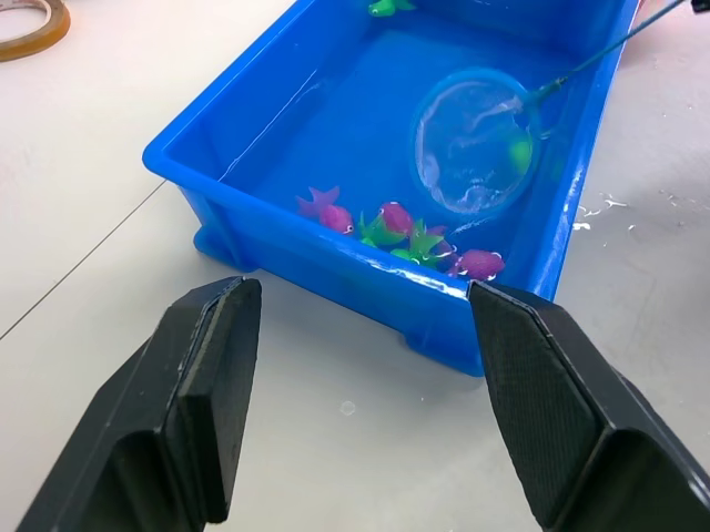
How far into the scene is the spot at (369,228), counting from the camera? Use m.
0.248 m
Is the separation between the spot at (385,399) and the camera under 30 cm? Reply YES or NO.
YES
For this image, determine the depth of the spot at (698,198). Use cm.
28.1 cm
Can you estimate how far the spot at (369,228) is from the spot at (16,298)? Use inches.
8.7 in
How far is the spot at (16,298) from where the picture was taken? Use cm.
26.4 cm
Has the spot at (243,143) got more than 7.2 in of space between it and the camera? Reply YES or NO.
YES
